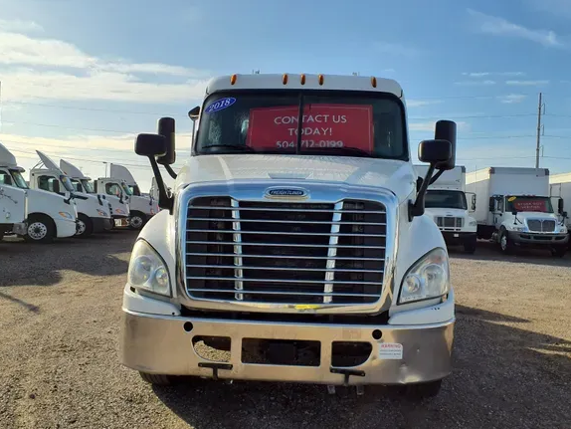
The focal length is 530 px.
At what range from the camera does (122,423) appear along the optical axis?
3.60 meters

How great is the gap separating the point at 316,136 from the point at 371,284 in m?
1.75

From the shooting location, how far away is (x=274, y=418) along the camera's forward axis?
372cm

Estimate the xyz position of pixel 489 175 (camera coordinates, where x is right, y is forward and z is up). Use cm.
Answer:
(772, 1991, 147)

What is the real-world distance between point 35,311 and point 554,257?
1610cm

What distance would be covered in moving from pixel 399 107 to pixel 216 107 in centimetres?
173

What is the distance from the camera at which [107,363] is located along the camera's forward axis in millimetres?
4830

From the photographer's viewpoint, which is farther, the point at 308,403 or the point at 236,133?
the point at 236,133

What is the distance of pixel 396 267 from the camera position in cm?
341

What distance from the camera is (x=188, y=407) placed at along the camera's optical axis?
3862 millimetres

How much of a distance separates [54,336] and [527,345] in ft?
16.9

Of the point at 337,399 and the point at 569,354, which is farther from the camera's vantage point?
the point at 569,354

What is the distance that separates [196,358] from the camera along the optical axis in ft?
10.9

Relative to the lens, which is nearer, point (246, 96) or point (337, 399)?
point (337, 399)

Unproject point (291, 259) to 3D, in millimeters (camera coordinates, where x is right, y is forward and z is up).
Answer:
(42, 3463, -291)

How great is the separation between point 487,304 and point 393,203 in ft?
18.9

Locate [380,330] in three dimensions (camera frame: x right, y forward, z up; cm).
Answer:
(58, 325, -71)

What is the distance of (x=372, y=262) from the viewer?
11.2 feet

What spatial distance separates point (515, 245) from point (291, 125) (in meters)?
14.9

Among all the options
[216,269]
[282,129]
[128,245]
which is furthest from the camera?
[128,245]

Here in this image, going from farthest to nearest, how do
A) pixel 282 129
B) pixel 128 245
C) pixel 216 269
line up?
pixel 128 245
pixel 282 129
pixel 216 269

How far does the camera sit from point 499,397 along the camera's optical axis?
425cm

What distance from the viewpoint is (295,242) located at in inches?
136
